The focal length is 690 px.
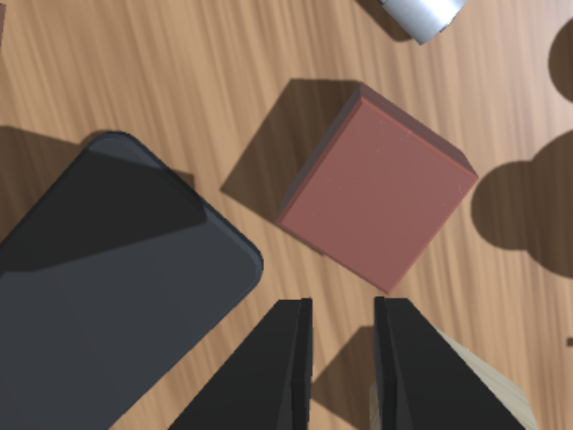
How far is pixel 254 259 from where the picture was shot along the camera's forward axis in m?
0.248

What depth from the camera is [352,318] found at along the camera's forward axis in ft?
0.852

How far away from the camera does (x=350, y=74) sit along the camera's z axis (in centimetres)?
23.2

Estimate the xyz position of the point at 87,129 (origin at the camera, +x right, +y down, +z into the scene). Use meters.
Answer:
(-0.069, -0.030, 0.248)

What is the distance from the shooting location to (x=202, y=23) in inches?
9.14

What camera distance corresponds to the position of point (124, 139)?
240 millimetres

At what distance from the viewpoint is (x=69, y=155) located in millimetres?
251

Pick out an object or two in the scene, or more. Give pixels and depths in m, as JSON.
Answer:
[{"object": "block", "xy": [376, 189], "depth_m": 0.203}, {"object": "phone", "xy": [67, 323], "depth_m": 0.263}]

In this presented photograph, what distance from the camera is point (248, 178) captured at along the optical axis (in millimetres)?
247

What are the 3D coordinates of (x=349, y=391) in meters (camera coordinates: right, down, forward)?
(0.025, 0.070, 0.269)

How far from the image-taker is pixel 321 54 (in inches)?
9.10
